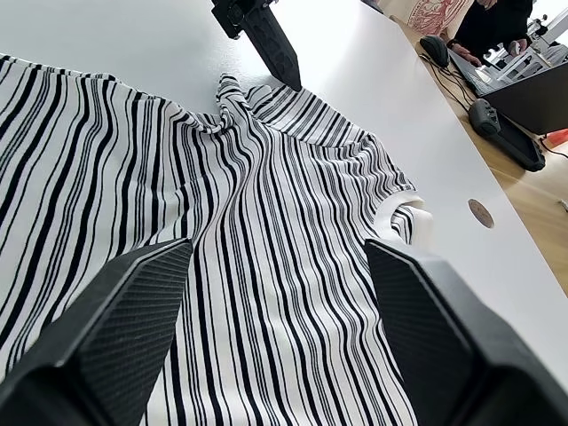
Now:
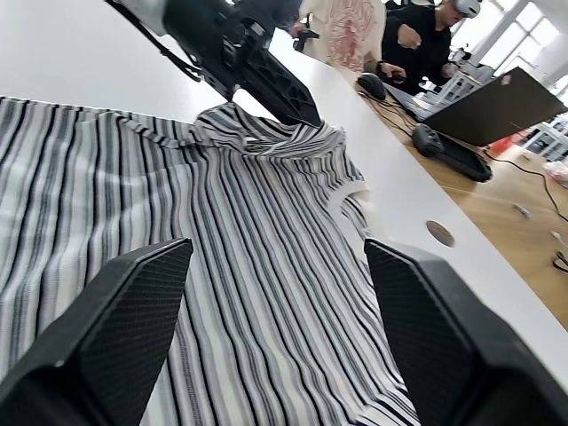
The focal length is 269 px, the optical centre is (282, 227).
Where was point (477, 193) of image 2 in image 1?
[525, 182]
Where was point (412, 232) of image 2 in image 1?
[453, 207]
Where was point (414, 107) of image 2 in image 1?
[476, 80]
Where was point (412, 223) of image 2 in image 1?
[455, 199]
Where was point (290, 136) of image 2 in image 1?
moved
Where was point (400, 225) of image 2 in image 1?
[443, 199]
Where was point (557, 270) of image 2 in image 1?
out of view
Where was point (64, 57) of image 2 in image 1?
out of view
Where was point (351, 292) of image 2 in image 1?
hidden
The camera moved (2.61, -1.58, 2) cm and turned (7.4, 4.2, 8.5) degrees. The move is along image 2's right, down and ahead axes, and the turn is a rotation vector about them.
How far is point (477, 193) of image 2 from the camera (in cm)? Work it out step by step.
Same point in image 1: (525, 182)
Lens distortion: small
With the camera's turn undone = (525, 182) rotated by (-7.4, -4.2, -8.5) degrees = (481, 187)
Parallax in y = 187 - 193 = -6 px, too small to triangulate
Depth: about 59.1 cm
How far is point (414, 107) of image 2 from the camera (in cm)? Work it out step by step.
Same point in image 1: (476, 80)
Lens distortion: small
With the camera's turn undone = (476, 80) rotated by (-7.4, -4.2, -8.5) degrees = (418, 105)
Parallax in x = 418 - 414 = 4 px, too small to triangulate
Depth: about 83.6 cm
